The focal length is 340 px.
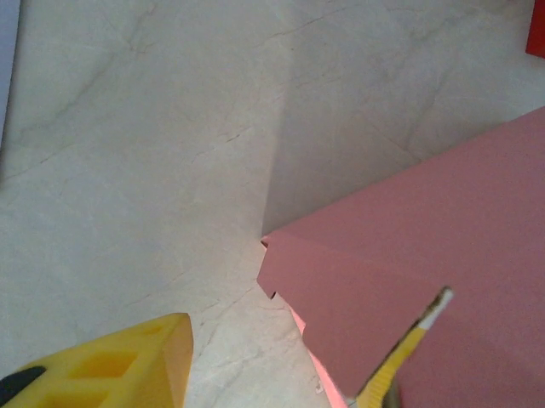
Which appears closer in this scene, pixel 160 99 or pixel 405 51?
pixel 160 99

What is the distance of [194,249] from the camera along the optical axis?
0.193 meters

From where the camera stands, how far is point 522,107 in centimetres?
23.7

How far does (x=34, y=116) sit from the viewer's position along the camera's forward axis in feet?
0.559

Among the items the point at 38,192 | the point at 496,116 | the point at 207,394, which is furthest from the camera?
the point at 496,116

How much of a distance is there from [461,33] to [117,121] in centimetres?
22.7

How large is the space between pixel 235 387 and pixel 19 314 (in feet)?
0.418

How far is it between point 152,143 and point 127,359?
0.136 meters

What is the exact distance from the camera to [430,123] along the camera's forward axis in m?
0.221

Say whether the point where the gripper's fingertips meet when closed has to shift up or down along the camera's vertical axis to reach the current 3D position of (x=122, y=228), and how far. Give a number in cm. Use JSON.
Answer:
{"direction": "up", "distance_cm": 2.2}

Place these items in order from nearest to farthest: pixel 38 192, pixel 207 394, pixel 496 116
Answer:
pixel 38 192
pixel 207 394
pixel 496 116

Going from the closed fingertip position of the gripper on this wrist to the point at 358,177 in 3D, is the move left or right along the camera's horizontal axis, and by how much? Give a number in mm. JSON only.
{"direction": "right", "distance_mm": 57}

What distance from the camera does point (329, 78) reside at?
204 mm

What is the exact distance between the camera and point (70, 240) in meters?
0.178

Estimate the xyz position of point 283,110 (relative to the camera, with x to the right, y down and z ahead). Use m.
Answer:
(0.009, -0.056, 0.199)

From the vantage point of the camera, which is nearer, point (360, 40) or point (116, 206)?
point (116, 206)

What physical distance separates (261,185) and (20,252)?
13.4 cm

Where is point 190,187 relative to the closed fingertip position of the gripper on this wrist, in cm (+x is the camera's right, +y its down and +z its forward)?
(-4.5, -4.5, 9.7)

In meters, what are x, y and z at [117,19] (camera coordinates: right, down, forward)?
(-0.080, -0.099, 0.176)

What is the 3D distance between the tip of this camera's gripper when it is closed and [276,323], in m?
0.120

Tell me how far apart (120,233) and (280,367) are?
0.127 meters

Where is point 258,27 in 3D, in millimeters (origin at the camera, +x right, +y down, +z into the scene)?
(-5, -103, 192)

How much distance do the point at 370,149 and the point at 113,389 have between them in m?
0.193

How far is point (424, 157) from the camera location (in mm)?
222

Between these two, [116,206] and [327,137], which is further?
[327,137]

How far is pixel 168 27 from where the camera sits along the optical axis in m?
0.182

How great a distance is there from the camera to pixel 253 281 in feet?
0.660
